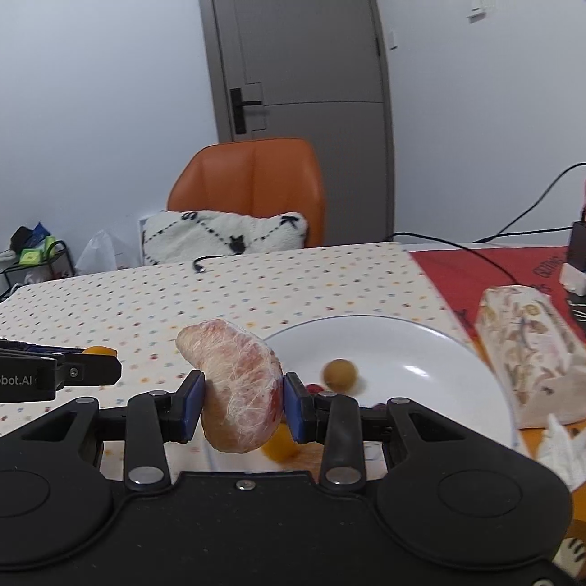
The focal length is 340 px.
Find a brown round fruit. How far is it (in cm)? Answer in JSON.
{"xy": [340, 374], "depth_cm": 24.0}
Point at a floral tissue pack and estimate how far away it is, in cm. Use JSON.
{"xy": [529, 343], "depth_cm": 18.5}
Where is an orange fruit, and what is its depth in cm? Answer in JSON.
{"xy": [279, 446], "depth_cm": 19.6}
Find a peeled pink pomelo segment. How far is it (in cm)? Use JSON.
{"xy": [240, 383], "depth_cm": 13.9}
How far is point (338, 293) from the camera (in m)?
0.396
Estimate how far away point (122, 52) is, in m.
1.294
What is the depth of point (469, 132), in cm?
81.5
